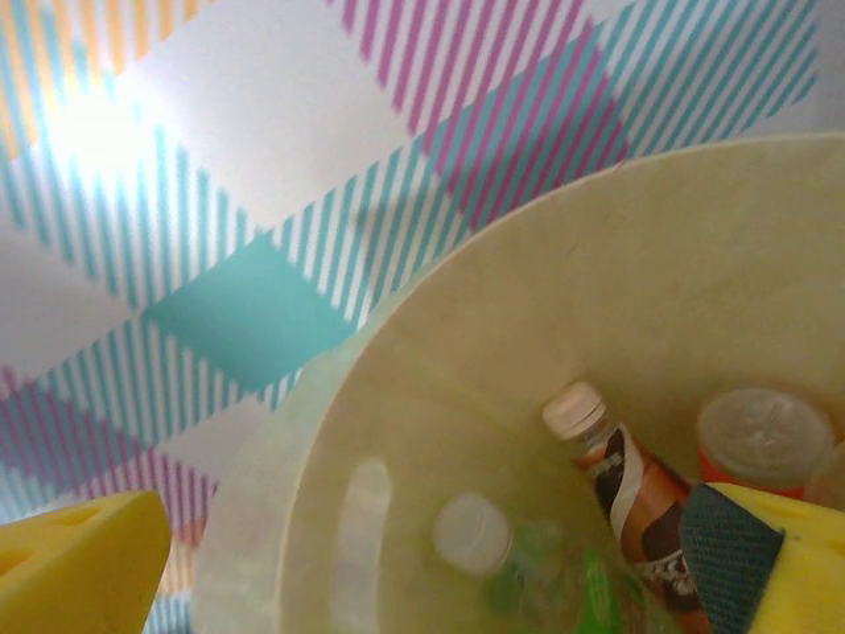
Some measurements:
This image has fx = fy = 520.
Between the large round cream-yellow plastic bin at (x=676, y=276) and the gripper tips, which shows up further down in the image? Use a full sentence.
In the image, the gripper tips appear further down.
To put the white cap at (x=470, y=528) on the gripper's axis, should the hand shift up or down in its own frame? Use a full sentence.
To aim directly at the white cap at (x=470, y=528), the end effector must shift, in its own frame, down.
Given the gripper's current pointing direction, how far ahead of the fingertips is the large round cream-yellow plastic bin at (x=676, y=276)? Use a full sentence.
Ignoring sideways offset, the large round cream-yellow plastic bin at (x=676, y=276) is ahead of the fingertips along the gripper's pointing direction by 5.7 in.
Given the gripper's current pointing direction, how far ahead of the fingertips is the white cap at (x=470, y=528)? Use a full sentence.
Ignoring sideways offset, the white cap at (x=470, y=528) is ahead of the fingertips along the gripper's pointing direction by 4.0 in.
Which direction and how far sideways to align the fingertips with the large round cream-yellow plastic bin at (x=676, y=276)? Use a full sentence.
The lateral offset of the large round cream-yellow plastic bin at (x=676, y=276) from the gripper fingertips is 4.4 in right.
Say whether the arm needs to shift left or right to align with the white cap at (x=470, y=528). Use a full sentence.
The side of the gripper that the white cap at (x=470, y=528) is on is the right.
